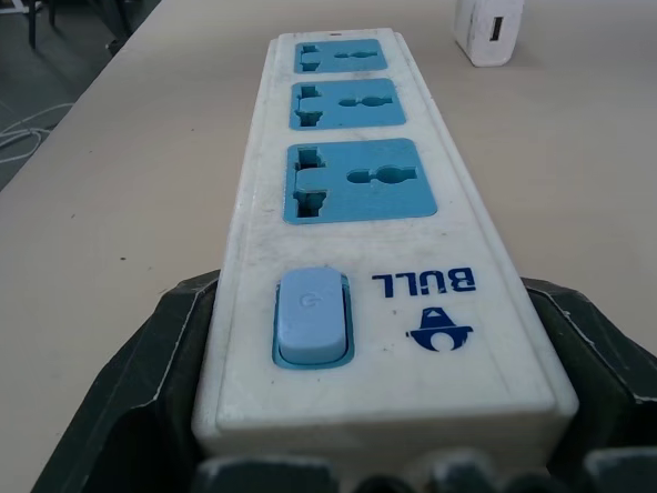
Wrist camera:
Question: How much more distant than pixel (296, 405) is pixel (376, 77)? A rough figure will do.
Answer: Just about 84 millimeters.

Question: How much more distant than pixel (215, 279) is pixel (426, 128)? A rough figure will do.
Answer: Just about 35 millimeters.

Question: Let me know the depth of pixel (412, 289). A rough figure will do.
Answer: Roughly 75 millimeters from the viewpoint.

